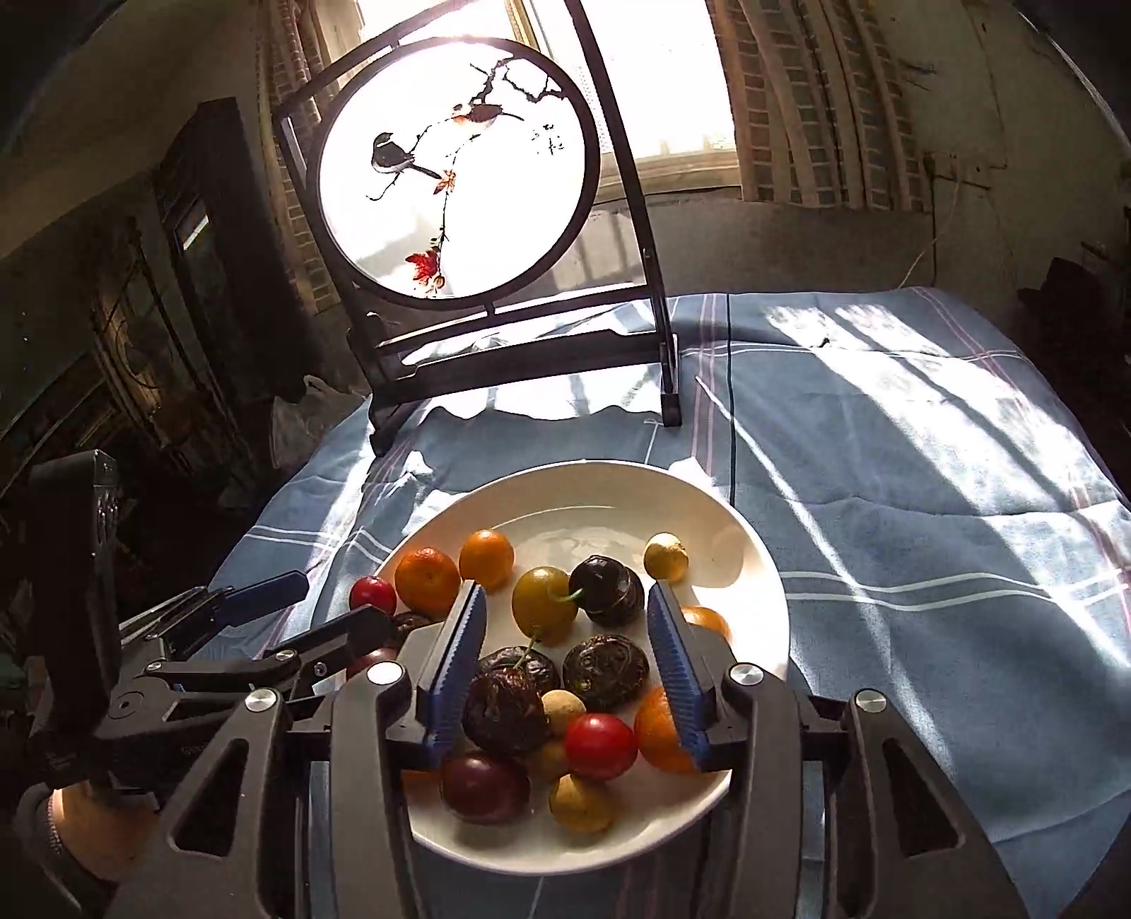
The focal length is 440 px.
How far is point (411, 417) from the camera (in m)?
0.542
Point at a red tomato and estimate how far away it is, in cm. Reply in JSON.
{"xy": [373, 594], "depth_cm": 24.2}
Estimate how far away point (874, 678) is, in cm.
16.4
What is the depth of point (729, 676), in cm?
7.8
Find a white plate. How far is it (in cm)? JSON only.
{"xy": [566, 471], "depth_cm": 30.8}
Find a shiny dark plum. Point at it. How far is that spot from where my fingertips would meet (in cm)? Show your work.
Where the fingertips would meet: pixel (572, 601), depth ≈ 12.9 cm
Shiny dark plum: pixel (601, 584), depth ≈ 22.3 cm
Ahead = object depth − fingertip depth = 22.3 − 12.9 = 9.4 cm
Right of the fingertips ≈ 1.6 cm
Down from the fingertips ≈ 1.7 cm
Total distance = √(ahead² + right² + down²) = √(9.4² + 1.6² + 1.7²) = 9.7 cm
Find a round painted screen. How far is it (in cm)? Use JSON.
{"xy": [453, 163], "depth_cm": 32.3}
